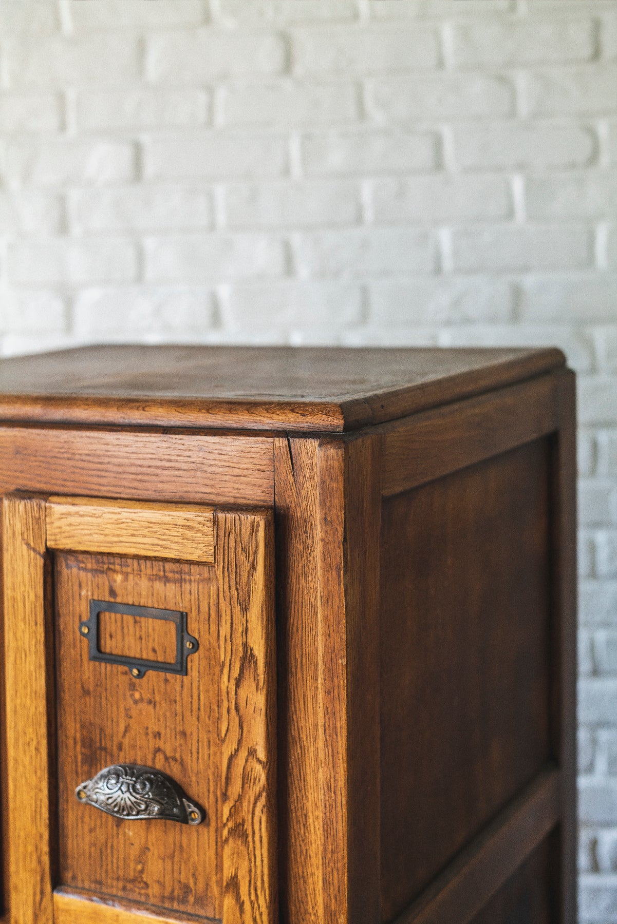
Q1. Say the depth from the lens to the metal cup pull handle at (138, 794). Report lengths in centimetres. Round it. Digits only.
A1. 118

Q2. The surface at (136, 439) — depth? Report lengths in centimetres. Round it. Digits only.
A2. 117

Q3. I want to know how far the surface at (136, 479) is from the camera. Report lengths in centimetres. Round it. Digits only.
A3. 117

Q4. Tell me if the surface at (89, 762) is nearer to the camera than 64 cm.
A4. No.

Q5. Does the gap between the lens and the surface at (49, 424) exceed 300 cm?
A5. No.

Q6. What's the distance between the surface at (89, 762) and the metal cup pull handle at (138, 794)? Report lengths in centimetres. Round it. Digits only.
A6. 5

